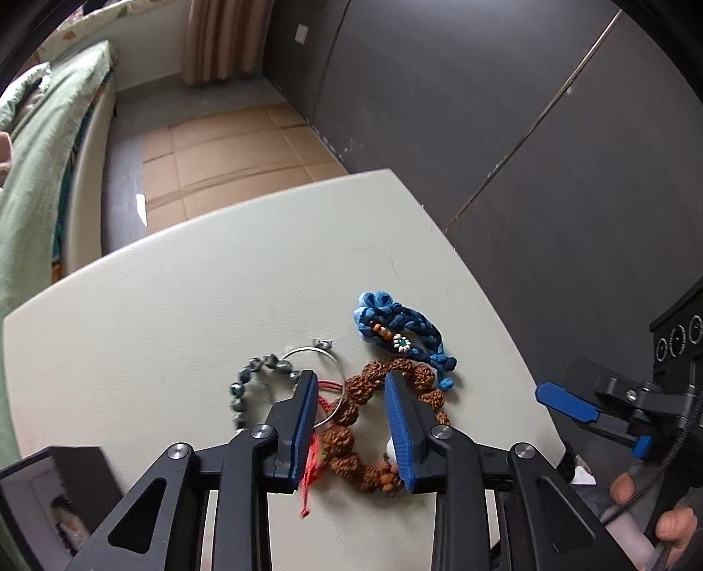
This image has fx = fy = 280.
What depth does the camera see the spot at [361, 101] at? Use a full sentence.
Seen from the camera, the spot at [361, 101] lies at a depth of 0.736 meters.

Depth of the spot at [424, 328] minus depth of the spot at [140, 407]? Use a full sentence.
The depth of the spot at [424, 328] exceeds that of the spot at [140, 407] by 0.069 meters.

I'd like the distance from the camera to the spot at [563, 201]. Use a full sentence.
Seen from the camera, the spot at [563, 201] lies at a depth of 0.397 meters.

Which one's nearer, the spot at [565, 290] or the pale table at [165, 308]? Use a full sentence.
Of the two, the spot at [565, 290] and the pale table at [165, 308], the one nearest the camera is the pale table at [165, 308].

Tell me the distance from the camera to the spot at [474, 315]. Tell me briefly.
The spot at [474, 315] sits 0.228 meters from the camera.

how far apart the spot at [361, 101] and the pale table at [165, 308]
Use a full sentence.
Between the spot at [361, 101] and the pale table at [165, 308], the distance is 0.837 meters.

Report the depth value at the spot at [242, 170]. Use a full sentence.
From the lens, the spot at [242, 170] is about 0.819 meters away.

